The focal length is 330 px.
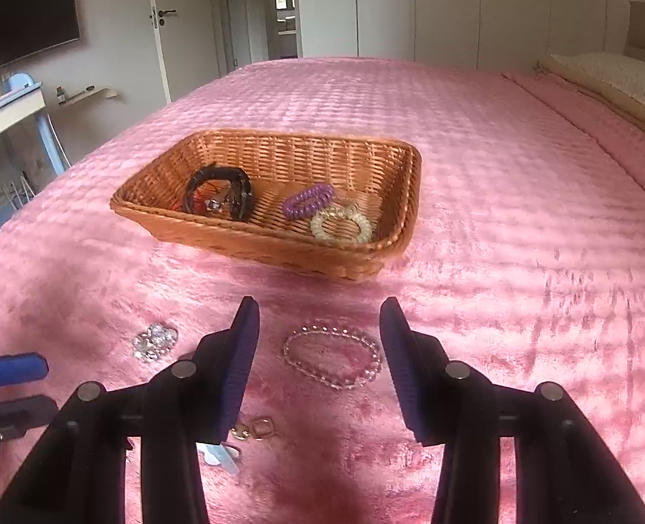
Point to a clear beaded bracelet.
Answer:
(332, 357)

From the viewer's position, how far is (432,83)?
81.9 centimetres

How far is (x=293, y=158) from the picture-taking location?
376 millimetres

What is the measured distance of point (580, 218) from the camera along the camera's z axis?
1.062ft

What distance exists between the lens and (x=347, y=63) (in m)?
1.067

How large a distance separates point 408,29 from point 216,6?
6.047 feet

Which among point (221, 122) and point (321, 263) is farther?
point (221, 122)

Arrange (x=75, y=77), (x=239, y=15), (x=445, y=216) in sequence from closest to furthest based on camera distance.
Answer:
(x=445, y=216)
(x=75, y=77)
(x=239, y=15)

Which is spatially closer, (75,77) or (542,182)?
(542,182)

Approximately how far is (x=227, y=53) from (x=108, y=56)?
1.893 metres

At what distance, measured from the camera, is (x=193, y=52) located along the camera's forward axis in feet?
6.852

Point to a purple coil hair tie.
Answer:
[308, 201]

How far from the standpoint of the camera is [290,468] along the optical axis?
16.3cm

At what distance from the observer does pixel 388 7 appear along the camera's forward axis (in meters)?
1.499

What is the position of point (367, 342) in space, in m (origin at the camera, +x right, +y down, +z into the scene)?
(0.031, 0.057, 0.228)

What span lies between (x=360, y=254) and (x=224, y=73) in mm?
3260

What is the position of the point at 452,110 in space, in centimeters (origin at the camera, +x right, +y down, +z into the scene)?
(28.2, -31.9, 61.5)

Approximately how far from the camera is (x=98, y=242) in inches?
12.63

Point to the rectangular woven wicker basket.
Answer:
(269, 249)

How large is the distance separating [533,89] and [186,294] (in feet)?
3.857
